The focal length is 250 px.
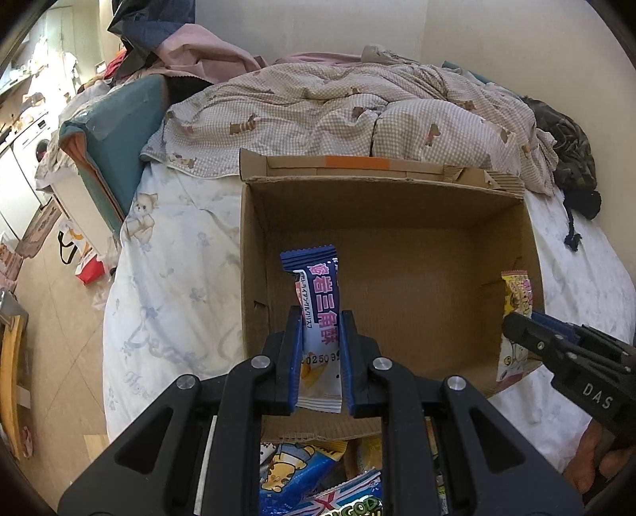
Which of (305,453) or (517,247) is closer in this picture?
(305,453)

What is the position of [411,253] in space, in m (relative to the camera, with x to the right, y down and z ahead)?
(0.107, -0.001, 0.271)

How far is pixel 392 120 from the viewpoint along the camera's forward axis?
15.48 inches

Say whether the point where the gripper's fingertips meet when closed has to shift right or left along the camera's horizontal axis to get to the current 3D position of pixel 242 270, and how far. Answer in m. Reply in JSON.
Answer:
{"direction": "left", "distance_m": 0.048}

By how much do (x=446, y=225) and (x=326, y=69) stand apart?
0.531 metres

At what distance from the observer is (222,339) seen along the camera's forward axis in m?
0.247

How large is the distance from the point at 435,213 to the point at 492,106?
1.631 feet

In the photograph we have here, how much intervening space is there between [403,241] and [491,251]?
0.400 ft

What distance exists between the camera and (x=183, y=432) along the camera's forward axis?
42mm

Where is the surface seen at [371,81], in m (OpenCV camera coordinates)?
(0.124, -0.414, 0.467)

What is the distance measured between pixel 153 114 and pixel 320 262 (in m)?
0.674

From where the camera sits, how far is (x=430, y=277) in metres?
0.267

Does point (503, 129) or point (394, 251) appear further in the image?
point (503, 129)

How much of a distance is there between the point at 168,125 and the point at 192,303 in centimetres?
51.3

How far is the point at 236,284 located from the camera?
11.46 inches

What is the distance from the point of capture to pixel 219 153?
0.459 m

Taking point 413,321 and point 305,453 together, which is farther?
point 413,321

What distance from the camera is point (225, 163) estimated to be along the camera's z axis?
0.441 meters

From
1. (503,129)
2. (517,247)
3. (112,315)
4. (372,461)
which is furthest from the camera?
(503,129)

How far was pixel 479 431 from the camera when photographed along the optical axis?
0.143 feet

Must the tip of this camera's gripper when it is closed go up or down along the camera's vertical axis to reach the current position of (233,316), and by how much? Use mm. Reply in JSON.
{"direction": "down", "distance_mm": 37}

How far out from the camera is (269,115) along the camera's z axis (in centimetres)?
49.0

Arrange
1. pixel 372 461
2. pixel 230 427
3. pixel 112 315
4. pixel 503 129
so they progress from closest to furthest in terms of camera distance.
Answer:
pixel 230 427 < pixel 372 461 < pixel 112 315 < pixel 503 129

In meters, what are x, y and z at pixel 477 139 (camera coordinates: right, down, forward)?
(0.293, -0.215, 0.348)

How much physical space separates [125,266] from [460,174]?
0.541 metres

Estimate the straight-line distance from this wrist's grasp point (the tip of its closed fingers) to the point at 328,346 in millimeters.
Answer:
22

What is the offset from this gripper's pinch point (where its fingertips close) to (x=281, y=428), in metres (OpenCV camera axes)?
(-0.026, 0.086, 0.006)
